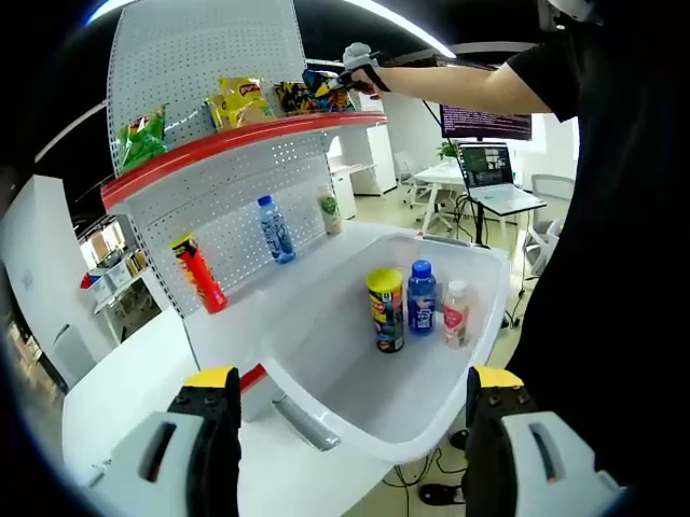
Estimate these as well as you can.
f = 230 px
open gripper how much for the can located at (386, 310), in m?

~0.061 metres

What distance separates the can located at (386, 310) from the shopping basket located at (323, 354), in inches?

~6.2 inches

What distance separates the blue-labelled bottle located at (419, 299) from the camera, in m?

~0.461 metres

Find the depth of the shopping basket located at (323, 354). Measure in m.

~0.436 metres

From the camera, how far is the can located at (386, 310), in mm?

~435 millimetres

